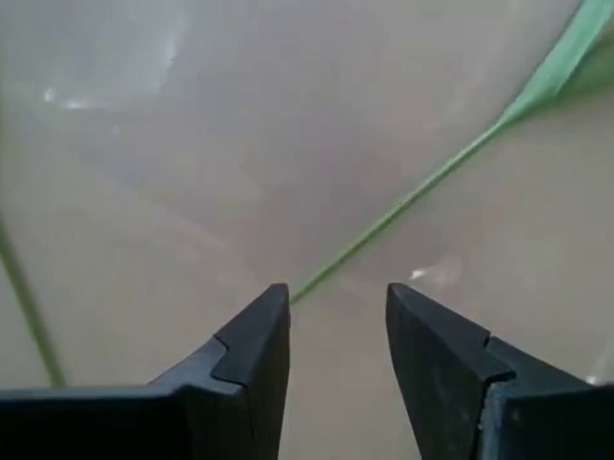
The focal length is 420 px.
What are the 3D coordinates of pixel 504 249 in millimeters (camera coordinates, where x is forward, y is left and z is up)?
(215, -103, -10)

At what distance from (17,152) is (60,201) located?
0.118 ft

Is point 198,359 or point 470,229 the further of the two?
point 470,229

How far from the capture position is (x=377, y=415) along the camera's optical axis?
229 millimetres

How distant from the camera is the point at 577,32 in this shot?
0.656 ft

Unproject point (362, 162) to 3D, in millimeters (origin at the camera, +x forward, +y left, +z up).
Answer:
(216, -29, 35)

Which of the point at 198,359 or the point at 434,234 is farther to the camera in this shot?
the point at 434,234

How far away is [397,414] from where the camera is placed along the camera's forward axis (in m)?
0.228

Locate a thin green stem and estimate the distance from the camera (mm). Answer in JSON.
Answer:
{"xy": [394, 214], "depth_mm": 217}

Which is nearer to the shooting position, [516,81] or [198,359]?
[198,359]

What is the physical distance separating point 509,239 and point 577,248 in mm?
35

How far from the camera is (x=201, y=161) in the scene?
221 millimetres

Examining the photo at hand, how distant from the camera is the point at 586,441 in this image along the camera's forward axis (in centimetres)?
4.1

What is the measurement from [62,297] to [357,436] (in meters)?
0.185

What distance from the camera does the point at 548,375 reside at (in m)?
0.062

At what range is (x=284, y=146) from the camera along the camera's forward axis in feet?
0.714

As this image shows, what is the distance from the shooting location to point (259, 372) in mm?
64

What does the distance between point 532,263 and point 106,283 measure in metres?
0.231
